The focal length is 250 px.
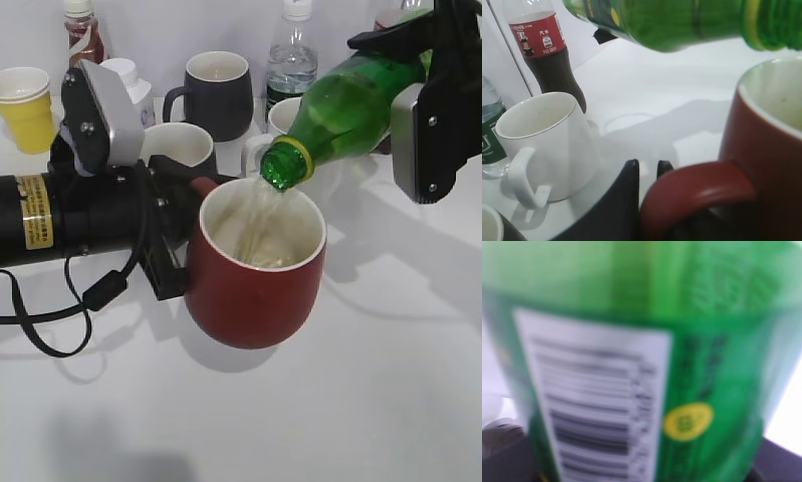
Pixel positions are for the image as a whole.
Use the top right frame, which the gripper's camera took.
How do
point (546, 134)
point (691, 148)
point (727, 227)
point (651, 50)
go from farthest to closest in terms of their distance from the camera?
point (651, 50)
point (691, 148)
point (546, 134)
point (727, 227)

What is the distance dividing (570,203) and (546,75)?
0.164 m

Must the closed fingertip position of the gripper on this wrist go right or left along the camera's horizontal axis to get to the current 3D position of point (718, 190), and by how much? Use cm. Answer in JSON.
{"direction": "right", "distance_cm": 1.8}

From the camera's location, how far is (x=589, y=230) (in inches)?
2.54

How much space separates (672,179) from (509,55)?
0.412m

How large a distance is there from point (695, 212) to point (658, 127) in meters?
0.263

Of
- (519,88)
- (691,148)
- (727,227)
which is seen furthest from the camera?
(519,88)

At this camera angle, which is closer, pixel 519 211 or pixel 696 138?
pixel 519 211

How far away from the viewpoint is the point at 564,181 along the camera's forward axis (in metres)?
0.242

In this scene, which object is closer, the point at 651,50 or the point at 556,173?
the point at 556,173

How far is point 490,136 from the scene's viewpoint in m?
0.263

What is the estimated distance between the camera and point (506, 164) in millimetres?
284

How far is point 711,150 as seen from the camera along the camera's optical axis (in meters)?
0.281

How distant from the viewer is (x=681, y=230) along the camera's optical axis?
0.065 metres

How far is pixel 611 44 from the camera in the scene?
0.645 meters

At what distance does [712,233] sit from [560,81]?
0.306m

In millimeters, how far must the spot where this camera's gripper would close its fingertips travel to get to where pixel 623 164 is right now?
168

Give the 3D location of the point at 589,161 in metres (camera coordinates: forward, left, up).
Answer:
(0.257, 0.055, -0.051)

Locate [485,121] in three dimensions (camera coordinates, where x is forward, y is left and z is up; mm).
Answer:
(258, 162, -9)

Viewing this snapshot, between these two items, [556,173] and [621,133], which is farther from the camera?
[621,133]

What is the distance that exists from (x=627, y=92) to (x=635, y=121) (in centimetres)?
8.6

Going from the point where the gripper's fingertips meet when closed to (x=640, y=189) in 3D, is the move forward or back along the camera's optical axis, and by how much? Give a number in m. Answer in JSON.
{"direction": "forward", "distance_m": 0.132}

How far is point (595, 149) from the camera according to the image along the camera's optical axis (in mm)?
270

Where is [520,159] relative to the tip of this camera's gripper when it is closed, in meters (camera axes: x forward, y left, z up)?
(0.081, 0.101, -0.003)

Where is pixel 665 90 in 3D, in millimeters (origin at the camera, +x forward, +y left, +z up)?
(409, -39, 36)

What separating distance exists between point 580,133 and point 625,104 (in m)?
0.157

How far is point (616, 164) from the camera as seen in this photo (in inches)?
11.27
